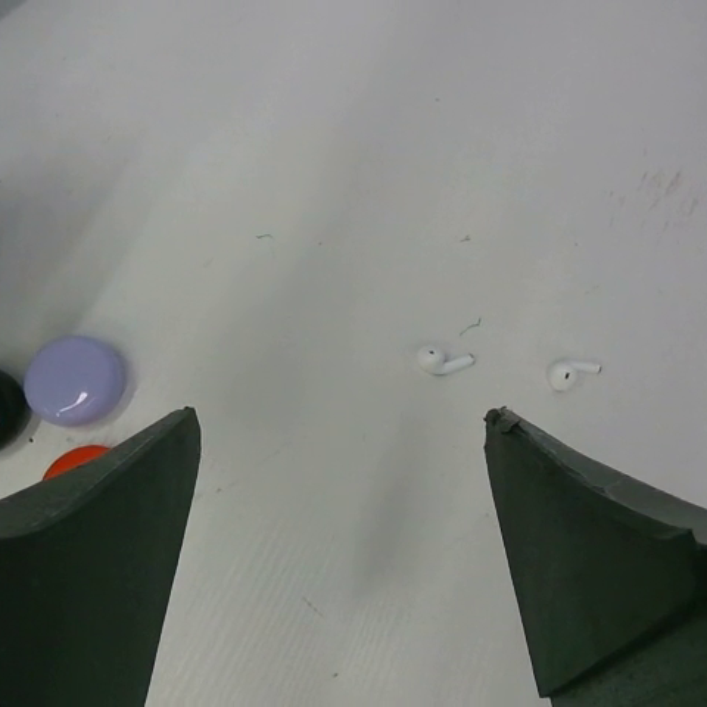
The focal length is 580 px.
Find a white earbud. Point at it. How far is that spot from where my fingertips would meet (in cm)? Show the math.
Where the fingertips would meet: at (341, 420), depth: about 14.9 cm
White earbud: at (432, 360), depth: about 32.6 cm
Forward = object depth - fingertip depth = 32.6 - 14.9 = 17.7 cm
Right of the fingertips: about 4.9 cm
Down from the fingertips: about -1.4 cm
Straight-line distance = sqrt(forward^2 + right^2 + down^2) = sqrt(17.7^2 + 4.9^2 + (-1.4)^2) = 18.4 cm
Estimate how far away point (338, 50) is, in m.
0.399
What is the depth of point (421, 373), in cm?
33.0
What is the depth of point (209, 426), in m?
0.313
